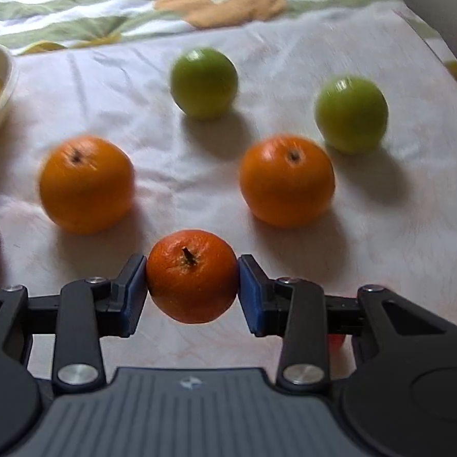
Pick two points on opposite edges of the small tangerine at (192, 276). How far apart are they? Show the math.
True size ~ 3.4 cm
Endpoints: (187, 229), (198, 323)
Size in pixels = sqrt((198 - 187)**2 + (323 - 229)**2) = 95 px
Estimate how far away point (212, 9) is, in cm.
77.1
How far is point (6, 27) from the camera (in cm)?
81.9
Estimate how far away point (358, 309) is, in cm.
8.4
